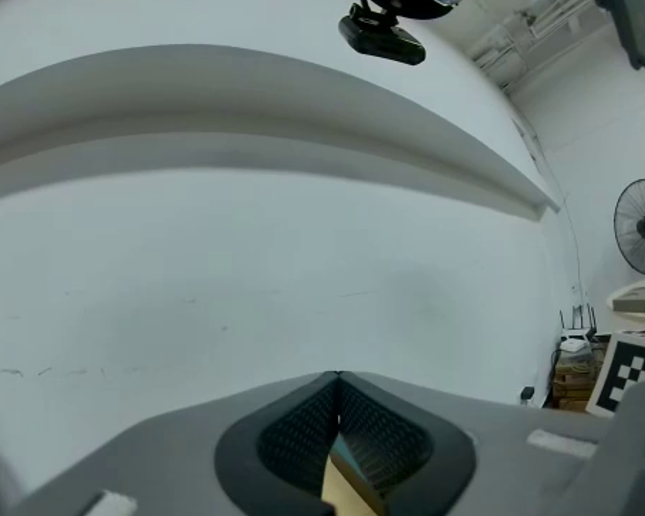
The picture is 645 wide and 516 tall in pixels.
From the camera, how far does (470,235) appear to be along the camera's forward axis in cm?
71.2

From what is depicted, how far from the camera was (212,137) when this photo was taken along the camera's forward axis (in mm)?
421

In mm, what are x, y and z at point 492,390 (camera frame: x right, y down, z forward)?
(620, 487, 564)

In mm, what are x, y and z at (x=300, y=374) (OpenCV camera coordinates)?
(-43, 212, 360)

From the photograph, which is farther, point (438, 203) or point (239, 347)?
point (438, 203)

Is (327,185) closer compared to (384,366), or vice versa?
(384,366)

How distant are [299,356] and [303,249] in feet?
0.680

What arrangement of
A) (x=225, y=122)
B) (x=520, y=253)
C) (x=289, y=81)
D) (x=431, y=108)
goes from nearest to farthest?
(x=289, y=81) < (x=225, y=122) < (x=431, y=108) < (x=520, y=253)

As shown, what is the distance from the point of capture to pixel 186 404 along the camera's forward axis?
0.912ft

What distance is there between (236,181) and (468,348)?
0.788m

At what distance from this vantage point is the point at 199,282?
34.5 centimetres

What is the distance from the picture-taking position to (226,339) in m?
0.335

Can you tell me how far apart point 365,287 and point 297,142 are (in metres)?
0.389

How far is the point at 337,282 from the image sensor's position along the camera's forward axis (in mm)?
442

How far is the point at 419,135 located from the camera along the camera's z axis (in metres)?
0.596

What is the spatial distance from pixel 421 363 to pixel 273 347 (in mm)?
367

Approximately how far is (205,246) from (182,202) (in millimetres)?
100

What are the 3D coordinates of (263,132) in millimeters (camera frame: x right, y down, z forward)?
(-144, -299, 472)

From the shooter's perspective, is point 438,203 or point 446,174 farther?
point 446,174

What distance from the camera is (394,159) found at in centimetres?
63.2

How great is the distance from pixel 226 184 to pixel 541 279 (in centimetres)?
183.3

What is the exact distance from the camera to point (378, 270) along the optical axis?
0.490 m

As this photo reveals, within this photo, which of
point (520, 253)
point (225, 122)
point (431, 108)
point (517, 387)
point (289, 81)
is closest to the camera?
point (289, 81)
